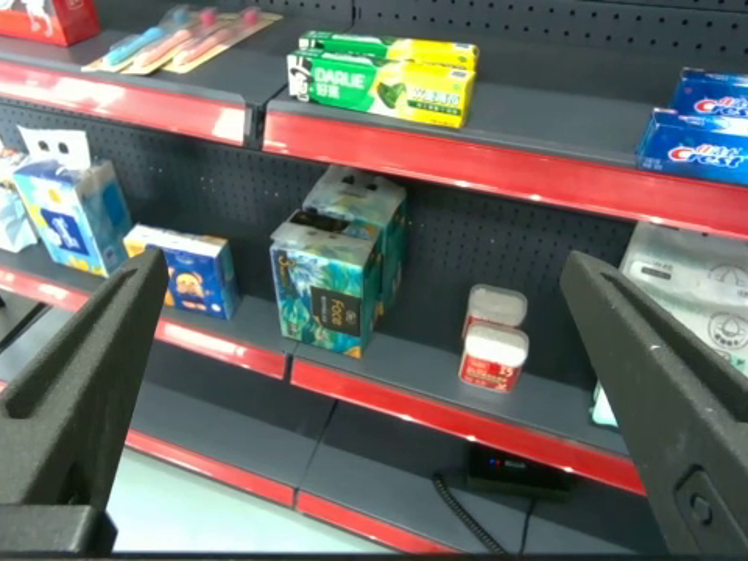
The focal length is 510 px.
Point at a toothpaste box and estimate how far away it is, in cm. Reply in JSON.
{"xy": [716, 148], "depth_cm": 39.9}
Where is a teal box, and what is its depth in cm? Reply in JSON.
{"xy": [72, 197], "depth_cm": 76.5}
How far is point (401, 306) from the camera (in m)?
0.833
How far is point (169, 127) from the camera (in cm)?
54.4
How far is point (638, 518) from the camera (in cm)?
91.7
